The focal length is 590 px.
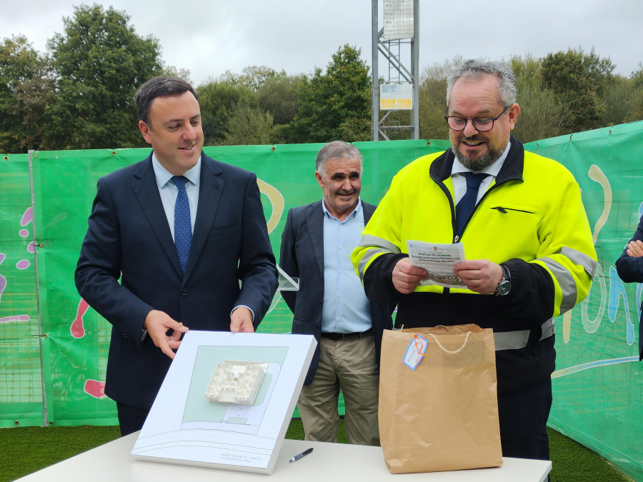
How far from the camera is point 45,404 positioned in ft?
16.5

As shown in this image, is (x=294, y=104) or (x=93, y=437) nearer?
(x=93, y=437)

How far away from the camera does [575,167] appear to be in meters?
4.25

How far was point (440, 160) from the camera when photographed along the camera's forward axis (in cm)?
209

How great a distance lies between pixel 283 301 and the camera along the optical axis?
4875 millimetres

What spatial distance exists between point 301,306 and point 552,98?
32.6 m

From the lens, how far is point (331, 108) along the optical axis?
37094 mm

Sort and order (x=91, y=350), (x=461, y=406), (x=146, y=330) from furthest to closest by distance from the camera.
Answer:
(x=91, y=350), (x=146, y=330), (x=461, y=406)

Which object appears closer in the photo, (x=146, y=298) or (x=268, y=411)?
(x=268, y=411)

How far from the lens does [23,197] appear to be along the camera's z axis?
497 cm

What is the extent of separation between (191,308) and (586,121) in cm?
3665

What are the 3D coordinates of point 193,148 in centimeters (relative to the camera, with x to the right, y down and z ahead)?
(-46, -33, 211)

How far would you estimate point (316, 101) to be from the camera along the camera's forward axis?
126ft

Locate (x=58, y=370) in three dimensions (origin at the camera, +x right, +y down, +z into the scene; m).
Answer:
(-2.24, 1.11, 5.01)

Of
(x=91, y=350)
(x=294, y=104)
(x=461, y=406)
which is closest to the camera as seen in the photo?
(x=461, y=406)

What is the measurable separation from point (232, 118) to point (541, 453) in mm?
40392

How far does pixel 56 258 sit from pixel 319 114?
34.0 meters

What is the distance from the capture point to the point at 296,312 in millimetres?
3428

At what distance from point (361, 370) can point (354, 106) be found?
35.2 meters

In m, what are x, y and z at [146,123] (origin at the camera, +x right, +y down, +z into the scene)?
(-0.62, -0.42, 2.10)

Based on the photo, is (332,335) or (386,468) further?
(332,335)

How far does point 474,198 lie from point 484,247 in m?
0.18

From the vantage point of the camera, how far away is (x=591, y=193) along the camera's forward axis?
4.10 metres
